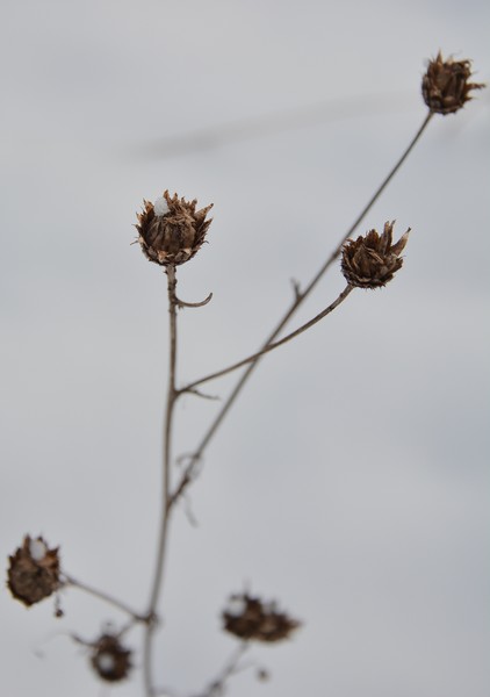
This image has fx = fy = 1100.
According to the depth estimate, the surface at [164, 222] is 21 centimeters from the camera.
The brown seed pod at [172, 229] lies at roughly 21 centimeters from the camera.
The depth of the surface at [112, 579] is 33 centimeters.
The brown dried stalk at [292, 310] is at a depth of 23 centimeters.
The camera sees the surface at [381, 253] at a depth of 22 centimeters.
